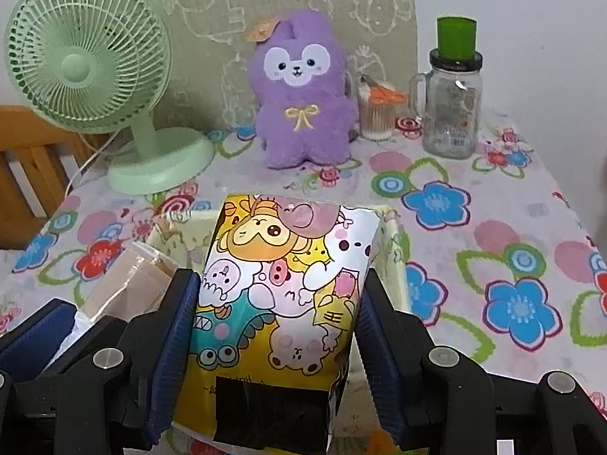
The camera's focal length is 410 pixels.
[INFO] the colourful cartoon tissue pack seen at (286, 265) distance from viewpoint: 0.110 metres
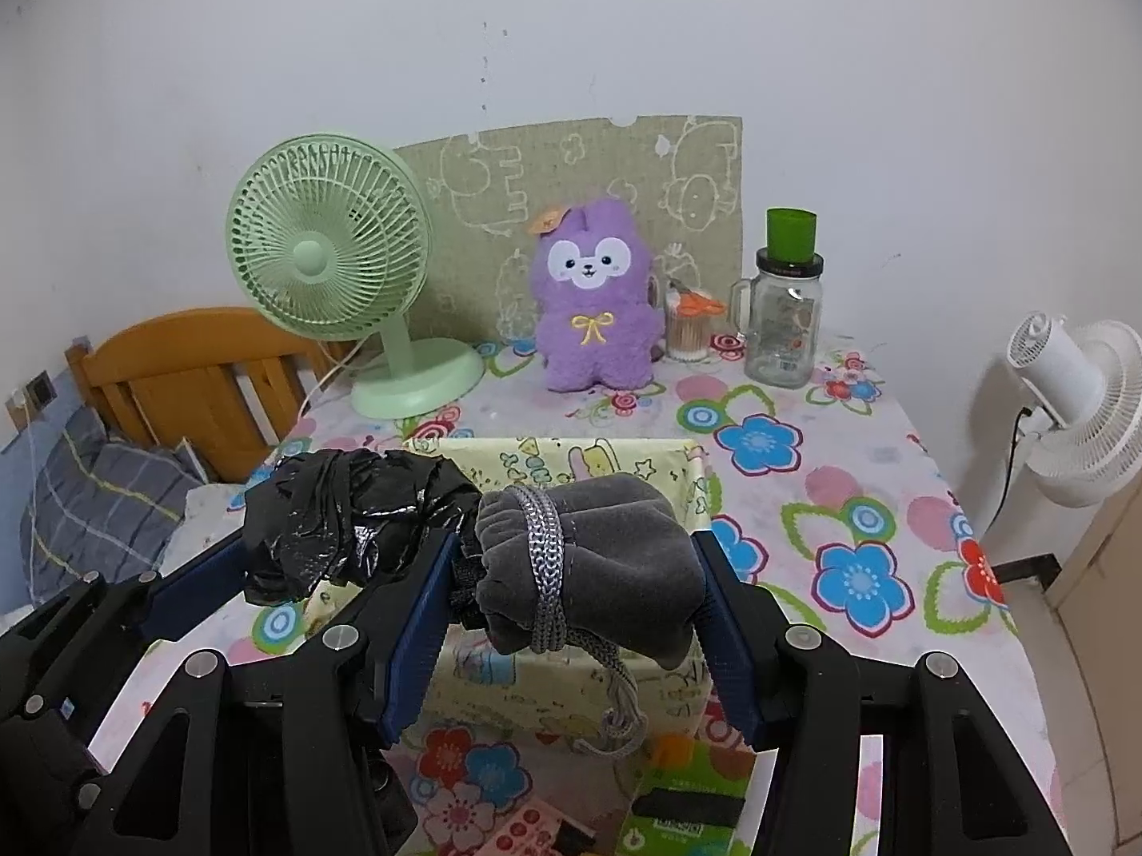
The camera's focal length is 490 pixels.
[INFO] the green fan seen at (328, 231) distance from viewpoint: 0.375 metres
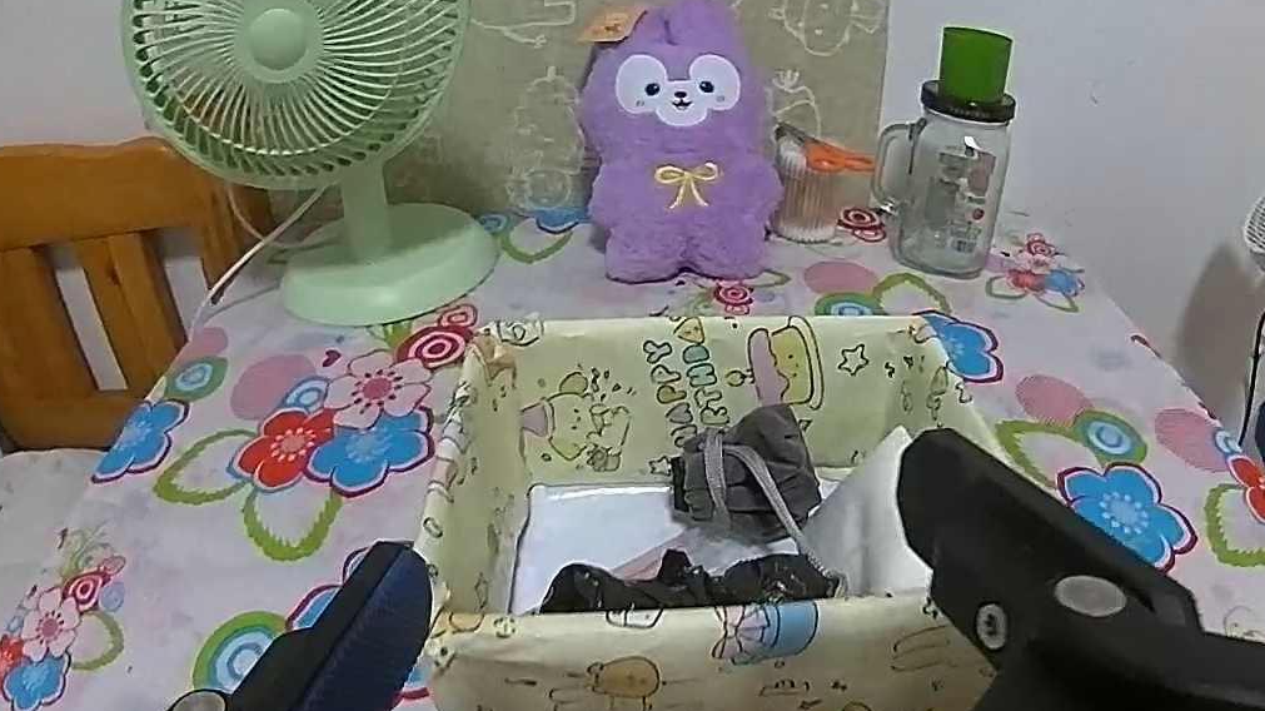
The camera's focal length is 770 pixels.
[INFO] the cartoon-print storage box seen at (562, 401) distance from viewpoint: 0.329 metres
